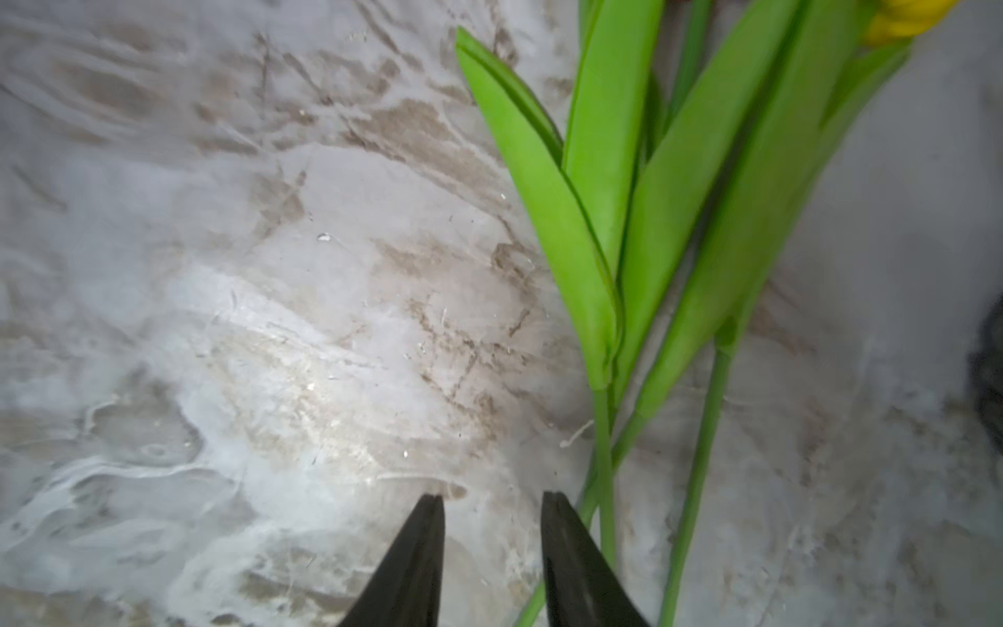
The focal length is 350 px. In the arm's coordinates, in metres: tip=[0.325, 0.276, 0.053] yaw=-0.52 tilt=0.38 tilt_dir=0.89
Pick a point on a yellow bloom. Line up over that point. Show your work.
Yellow bloom: pixel (904, 18)
Going straight down, the gripper lands at: (490, 448)
Offset right in the image ≈ 0.113 m
Offset up in the image ≈ 0.128 m
Image right, in the arm's axes = (cos(yaw), sin(yaw)) = (cos(-0.52), sin(-0.52)) = (0.868, -0.497)
Image up, in the arm's axes = (-sin(yaw), cos(yaw)) = (0.497, 0.868)
Move = offset right · image right + offset up · image up = 0.113 · (0.868, -0.497) + 0.128 · (0.497, 0.868) = (0.162, 0.055) m
Target = tip + move = (0.325, 0.276) + (0.162, 0.055) = (0.487, 0.331) m
Distance to move = √(0.162² + 0.055²) = 0.171 m
Lined up before moving (within 0.02 m)? 0.171 ≥ 0.02, so no
